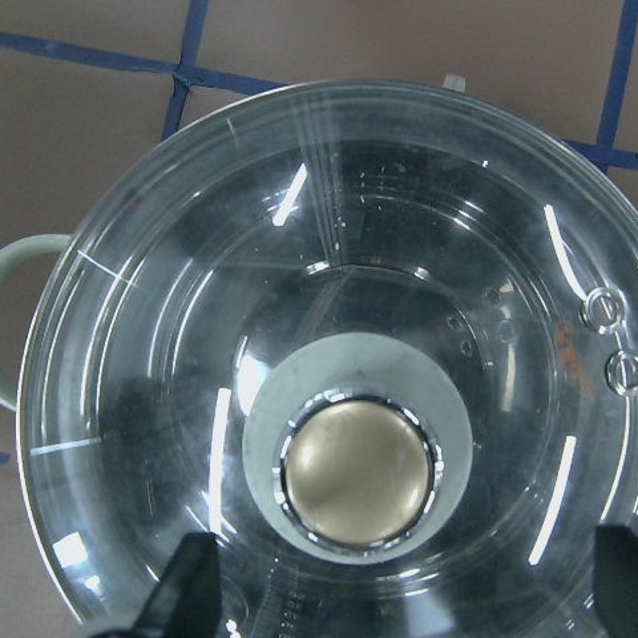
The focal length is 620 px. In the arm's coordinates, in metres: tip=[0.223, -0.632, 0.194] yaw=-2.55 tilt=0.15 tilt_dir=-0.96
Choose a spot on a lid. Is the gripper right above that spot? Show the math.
Lid: pixel (363, 335)
Where the gripper would land: (401, 539)
Error right in the picture ≈ -0.009 m
Error up in the picture ≈ 0.054 m
Picture right, in the arm's axes = (cos(yaw), sin(yaw)) = (cos(-2.55), sin(-2.55)) = (-0.830, -0.558)
Picture up, in the arm's axes = (-sin(yaw), cos(yaw)) = (0.558, -0.830)
Move = error right × picture right + error up × picture up = -0.009 × (-0.830, -0.558) + 0.054 × (0.558, -0.830) = (0.038, -0.040) m
Goal = tip + move = (0.223, -0.632) + (0.038, -0.040) = (0.261, -0.672) m
Length of the move = √(0.038² + (-0.040)²) = 0.055 m
Lined up (within 0.02 m)? 0.055 ≥ 0.02, so no
